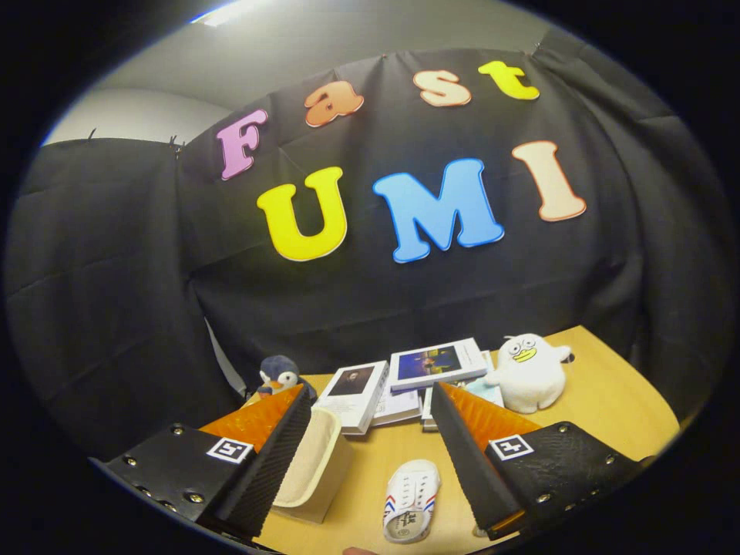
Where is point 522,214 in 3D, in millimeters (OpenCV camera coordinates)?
(470, -229, 663)

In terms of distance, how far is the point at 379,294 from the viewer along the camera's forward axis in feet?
2.735

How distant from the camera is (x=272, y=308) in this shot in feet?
3.117

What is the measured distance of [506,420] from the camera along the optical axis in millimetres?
86

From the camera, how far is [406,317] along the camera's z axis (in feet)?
2.703

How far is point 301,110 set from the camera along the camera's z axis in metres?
0.803

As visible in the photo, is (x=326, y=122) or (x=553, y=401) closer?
(x=553, y=401)

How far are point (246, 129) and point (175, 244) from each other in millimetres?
727

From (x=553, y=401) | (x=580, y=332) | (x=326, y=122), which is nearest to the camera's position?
(x=553, y=401)

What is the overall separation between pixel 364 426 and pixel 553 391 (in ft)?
1.329

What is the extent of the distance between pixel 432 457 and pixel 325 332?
0.639 m

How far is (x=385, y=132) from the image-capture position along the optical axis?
2.392ft

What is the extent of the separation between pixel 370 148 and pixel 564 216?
69.2cm

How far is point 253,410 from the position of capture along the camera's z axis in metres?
0.103

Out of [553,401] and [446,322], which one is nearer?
[553,401]

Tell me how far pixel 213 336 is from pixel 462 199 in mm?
1277

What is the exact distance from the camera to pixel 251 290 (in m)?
0.962

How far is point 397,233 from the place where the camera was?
781 millimetres

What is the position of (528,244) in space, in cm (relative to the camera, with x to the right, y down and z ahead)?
(49.2, -12.2, 67.4)

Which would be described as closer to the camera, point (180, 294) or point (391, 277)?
point (391, 277)

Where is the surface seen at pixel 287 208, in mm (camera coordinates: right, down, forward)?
(-299, -291, 862)

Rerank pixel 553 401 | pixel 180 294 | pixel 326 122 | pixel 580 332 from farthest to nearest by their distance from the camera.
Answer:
pixel 180 294, pixel 326 122, pixel 580 332, pixel 553 401

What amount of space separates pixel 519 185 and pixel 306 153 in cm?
75.1
